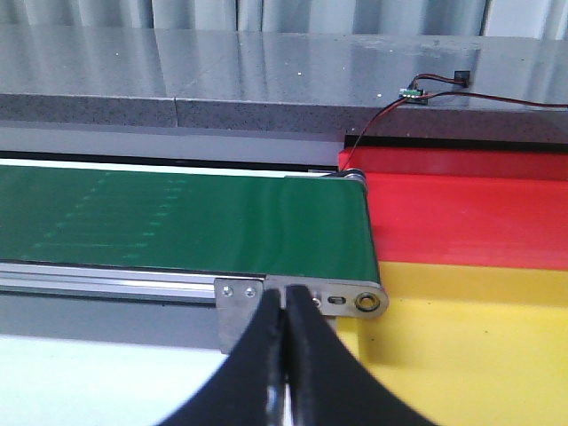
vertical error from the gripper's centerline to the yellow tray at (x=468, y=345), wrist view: Down by 0.14 meters
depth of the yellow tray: 0.32 meters
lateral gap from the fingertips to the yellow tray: Right by 0.13 meters
